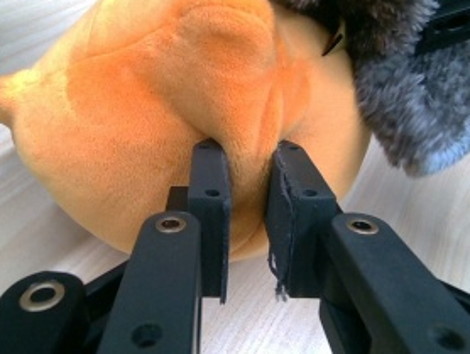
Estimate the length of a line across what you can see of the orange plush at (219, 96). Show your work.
Physical size: about 10.6 cm
Edges: (70, 214), (315, 22)
Apparent size = sqrt((315 - 70)^2 + (214 - 22)^2) = 311 px
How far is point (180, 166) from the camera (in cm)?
10.7
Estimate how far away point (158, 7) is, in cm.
9.8
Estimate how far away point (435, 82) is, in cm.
12.0
